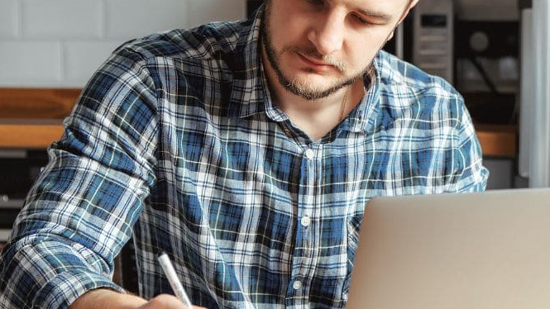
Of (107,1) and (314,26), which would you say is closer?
(314,26)

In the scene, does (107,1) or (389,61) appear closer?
(389,61)

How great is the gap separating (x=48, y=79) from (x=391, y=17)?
1.80m

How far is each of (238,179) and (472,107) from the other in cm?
137

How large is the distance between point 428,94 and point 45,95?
1.62 meters

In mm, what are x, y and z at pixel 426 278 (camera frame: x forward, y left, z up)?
(917, -136, -112)

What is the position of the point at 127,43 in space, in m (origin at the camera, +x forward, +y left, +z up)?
(1.57, 0.23, 0.17)

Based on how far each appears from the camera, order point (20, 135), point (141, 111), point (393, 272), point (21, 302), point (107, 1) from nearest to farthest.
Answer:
1. point (393, 272)
2. point (21, 302)
3. point (141, 111)
4. point (20, 135)
5. point (107, 1)

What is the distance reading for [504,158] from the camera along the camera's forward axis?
2.39 meters

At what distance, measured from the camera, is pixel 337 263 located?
151 centimetres

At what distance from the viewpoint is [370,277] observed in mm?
901

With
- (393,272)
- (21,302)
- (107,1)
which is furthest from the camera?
(107,1)

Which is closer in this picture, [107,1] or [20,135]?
[20,135]

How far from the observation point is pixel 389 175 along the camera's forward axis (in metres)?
1.57

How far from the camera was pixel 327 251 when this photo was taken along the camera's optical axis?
1.50 m

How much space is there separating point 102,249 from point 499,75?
174 centimetres

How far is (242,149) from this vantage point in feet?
4.94

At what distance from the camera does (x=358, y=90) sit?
5.24 ft

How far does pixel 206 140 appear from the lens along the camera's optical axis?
150 cm

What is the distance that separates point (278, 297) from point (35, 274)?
428 mm

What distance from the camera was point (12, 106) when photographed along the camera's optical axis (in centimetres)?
298

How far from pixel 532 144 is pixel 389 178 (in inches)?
32.0

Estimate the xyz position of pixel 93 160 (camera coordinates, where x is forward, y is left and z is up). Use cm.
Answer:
(139, 25, -1)
